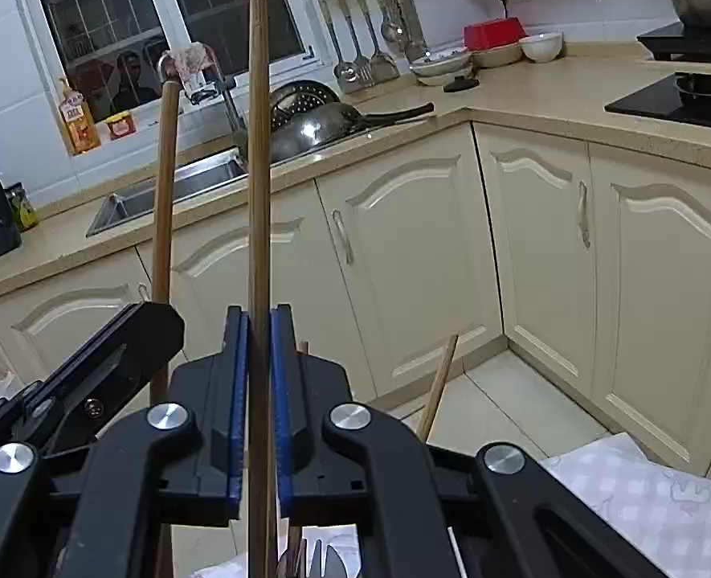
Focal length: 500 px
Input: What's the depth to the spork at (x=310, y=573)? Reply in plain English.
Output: It's roughly 20 cm from the lens.
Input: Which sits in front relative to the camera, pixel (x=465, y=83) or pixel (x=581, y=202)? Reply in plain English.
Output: Pixel (x=581, y=202) is nearer.
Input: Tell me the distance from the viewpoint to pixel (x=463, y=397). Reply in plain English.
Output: It's 143 cm away.
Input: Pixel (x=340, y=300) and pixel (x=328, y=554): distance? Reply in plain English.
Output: It comes to 104 cm.
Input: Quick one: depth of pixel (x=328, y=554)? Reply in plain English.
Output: About 20 cm from the camera.
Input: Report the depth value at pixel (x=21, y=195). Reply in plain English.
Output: 128 cm or so.
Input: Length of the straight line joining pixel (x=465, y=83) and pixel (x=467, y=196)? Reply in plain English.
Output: Looks like 38 cm.
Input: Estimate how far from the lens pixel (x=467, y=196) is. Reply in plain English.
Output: Maybe 125 cm.
